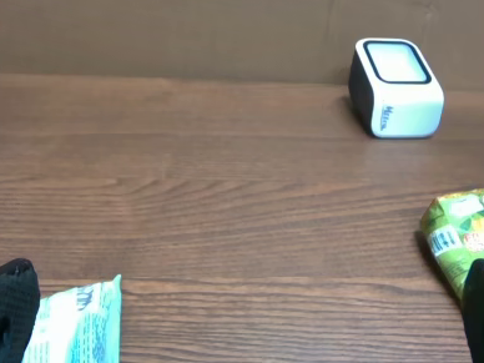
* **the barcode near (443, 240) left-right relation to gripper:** right
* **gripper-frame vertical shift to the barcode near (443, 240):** 0.136 metres down
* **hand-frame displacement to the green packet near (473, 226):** 0.175 metres to the right, then 0.122 metres down, then 0.176 metres forward
